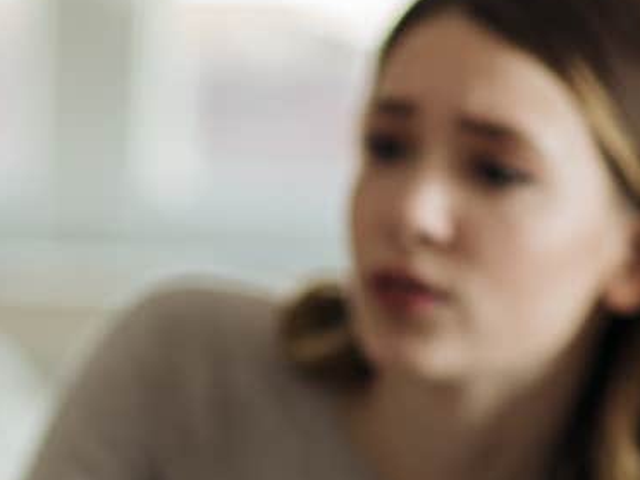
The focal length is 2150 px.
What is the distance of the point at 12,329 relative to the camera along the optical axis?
3.11 m

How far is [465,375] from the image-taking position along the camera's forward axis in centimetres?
169

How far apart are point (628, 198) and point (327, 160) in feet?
5.72

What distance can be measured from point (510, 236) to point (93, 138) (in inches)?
70.5

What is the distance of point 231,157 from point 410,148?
1.77 m

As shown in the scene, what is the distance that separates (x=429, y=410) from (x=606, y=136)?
26 cm

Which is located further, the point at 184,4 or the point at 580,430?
the point at 184,4

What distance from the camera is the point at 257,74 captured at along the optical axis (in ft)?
11.2

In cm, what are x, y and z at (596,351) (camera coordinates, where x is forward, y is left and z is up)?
(181, -23, -9)

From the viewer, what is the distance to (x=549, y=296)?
168 centimetres

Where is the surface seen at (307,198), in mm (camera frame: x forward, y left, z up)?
(3415, 21, 65)

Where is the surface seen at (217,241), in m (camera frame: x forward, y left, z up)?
(3.34, 0.16, 0.00)

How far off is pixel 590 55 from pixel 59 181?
180cm

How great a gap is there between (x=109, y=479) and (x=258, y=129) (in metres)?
1.77

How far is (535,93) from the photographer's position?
1.64 m

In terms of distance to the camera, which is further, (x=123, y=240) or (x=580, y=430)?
(x=123, y=240)

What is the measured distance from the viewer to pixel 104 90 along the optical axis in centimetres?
334

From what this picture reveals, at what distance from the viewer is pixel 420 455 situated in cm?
177

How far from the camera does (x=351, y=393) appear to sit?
1.80 metres

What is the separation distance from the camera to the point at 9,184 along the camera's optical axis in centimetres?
339
